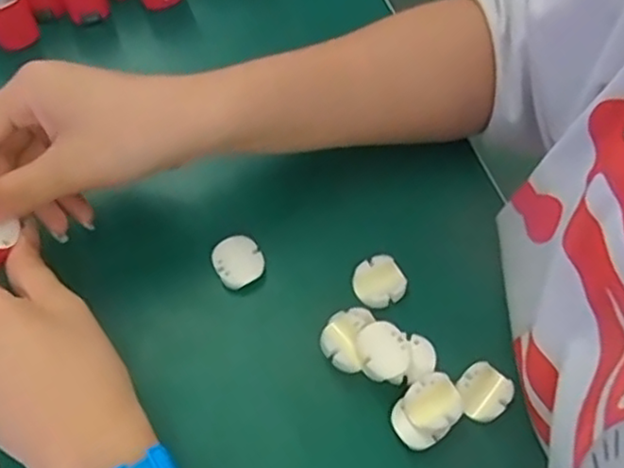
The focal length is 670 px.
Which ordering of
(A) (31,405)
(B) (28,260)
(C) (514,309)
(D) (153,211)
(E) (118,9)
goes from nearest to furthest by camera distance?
(A) (31,405) → (B) (28,260) → (C) (514,309) → (D) (153,211) → (E) (118,9)

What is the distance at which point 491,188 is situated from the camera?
0.395m

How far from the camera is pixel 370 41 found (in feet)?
1.180

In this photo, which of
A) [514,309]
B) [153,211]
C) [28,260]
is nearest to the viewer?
[28,260]

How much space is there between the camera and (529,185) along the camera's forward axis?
34.7 centimetres

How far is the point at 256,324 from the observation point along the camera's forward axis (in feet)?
1.153

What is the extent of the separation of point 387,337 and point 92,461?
0.146m

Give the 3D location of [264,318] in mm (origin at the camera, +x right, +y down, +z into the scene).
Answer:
(-25, 45, 353)

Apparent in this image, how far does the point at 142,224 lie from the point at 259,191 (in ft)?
0.229

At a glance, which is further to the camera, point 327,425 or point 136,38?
point 136,38

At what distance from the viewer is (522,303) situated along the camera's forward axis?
0.334 metres

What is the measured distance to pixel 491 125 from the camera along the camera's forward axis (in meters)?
0.389

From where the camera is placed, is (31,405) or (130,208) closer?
(31,405)

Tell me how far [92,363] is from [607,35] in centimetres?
26.3

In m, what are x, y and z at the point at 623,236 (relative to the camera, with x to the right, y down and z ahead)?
(0.123, 0.001, 0.263)

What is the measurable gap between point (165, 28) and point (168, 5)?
0.017 m

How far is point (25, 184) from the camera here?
0.975 ft

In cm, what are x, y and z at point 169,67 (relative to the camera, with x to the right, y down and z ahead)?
(-9.9, -11.6, 46.3)

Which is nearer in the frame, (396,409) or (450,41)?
(396,409)

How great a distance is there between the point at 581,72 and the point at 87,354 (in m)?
0.257

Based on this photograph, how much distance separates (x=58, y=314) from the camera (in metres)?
0.278

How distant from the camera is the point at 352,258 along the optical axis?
1.209 feet

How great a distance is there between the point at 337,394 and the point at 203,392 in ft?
0.221
